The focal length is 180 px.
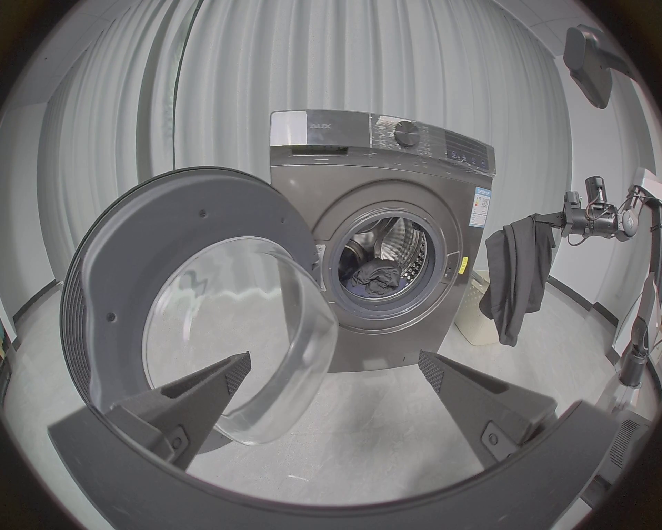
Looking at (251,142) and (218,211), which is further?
(251,142)

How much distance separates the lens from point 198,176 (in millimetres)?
145

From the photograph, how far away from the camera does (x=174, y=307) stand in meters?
0.143

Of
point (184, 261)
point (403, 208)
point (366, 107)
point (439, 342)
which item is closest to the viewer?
point (184, 261)

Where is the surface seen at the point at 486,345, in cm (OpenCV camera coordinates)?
(83.5, 43.5, 71.5)

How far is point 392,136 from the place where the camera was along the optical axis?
327 millimetres

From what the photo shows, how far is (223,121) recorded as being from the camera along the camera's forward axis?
0.686m

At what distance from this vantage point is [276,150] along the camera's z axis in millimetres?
332

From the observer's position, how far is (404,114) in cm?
71.6

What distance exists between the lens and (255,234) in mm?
229

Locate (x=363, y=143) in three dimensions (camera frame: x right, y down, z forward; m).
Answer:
(0.069, -0.255, 0.328)

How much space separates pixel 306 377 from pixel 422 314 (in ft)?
1.406

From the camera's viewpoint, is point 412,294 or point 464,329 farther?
point 464,329

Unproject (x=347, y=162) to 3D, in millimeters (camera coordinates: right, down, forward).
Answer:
(37, -219, 352)

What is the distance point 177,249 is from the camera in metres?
0.138

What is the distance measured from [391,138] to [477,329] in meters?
0.921

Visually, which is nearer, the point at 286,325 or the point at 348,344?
the point at 286,325

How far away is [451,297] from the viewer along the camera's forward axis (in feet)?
1.711

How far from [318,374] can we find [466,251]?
518 millimetres

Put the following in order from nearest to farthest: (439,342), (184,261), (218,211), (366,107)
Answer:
(184,261) → (218,211) → (439,342) → (366,107)

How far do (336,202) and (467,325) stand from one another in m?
0.927

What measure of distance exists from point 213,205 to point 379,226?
637mm

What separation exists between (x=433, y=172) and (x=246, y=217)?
1.361 feet
